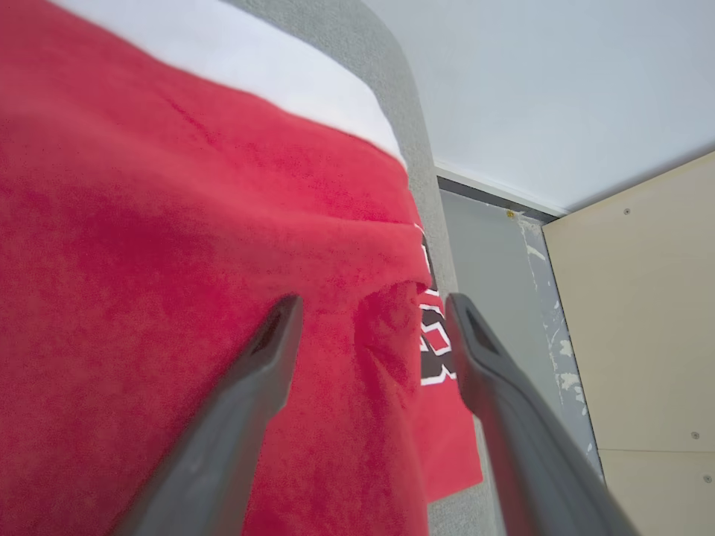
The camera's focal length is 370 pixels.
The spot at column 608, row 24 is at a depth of 45.2 centimetres.
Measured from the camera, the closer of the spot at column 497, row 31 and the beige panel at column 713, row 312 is the spot at column 497, row 31.
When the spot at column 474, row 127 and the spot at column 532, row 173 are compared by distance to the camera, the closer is the spot at column 474, row 127.
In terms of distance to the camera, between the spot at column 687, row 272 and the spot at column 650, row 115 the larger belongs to the spot at column 687, row 272.
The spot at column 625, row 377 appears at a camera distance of 73.6 centimetres.
